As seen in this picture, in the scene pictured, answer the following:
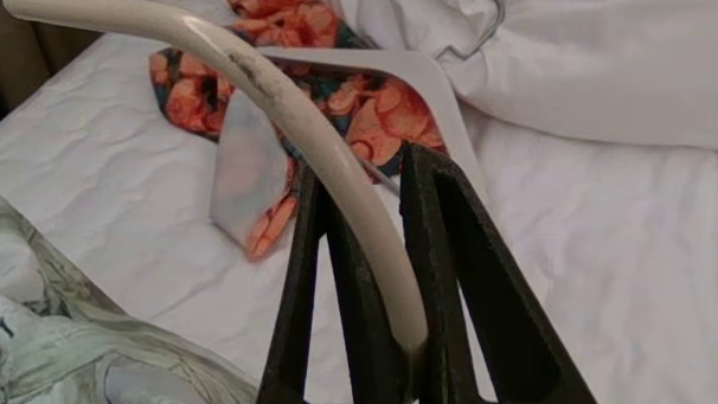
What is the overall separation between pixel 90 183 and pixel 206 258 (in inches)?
7.47

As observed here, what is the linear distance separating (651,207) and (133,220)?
1.762ft

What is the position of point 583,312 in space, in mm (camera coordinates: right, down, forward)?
(201, 100, 698)

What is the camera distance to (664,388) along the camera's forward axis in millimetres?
639

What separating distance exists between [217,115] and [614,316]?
0.484 metres

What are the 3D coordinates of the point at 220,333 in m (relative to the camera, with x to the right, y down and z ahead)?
(-0.128, 0.121, 0.698)

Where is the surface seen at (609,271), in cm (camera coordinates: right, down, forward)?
(23.5, 6.6, 73.1)

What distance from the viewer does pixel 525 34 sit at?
81.0 centimetres

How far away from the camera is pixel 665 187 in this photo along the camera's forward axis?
31.81 inches

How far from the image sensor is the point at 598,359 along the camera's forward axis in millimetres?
664

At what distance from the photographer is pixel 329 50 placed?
2.995 ft

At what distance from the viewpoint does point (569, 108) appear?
82.2 cm

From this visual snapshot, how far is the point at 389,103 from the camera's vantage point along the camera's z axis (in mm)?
858

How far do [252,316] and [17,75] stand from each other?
1032 millimetres

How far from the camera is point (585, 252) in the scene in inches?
29.54

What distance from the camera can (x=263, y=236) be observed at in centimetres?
76.3

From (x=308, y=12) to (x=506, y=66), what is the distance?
279 mm

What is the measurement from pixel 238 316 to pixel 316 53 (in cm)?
34.6
